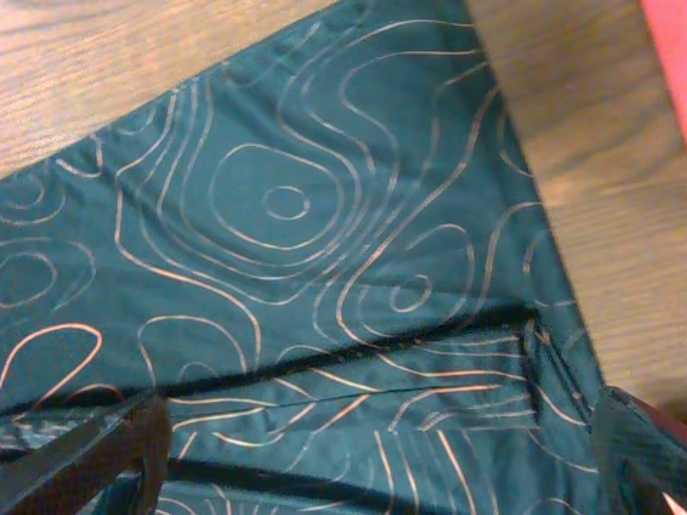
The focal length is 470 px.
> Looking at this frame, should the TCP go left to align with the cloth seen at x=272, y=256?
Yes.
> Tell me how much farther the gripper must advance to line up with the cloth seen at x=272, y=256.
Roughly 0.188 m.
